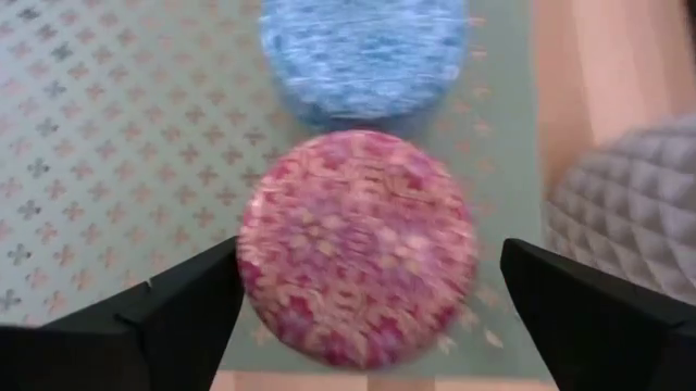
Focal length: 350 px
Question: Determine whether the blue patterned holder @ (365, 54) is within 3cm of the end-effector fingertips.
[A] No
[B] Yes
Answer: A

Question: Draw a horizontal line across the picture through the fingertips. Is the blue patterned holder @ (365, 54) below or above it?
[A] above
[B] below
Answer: A

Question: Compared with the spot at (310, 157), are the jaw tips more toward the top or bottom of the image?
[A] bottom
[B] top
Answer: A

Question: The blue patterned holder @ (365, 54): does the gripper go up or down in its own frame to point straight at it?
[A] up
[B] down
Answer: A

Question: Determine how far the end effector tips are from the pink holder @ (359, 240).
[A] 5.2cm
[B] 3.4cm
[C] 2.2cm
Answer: C

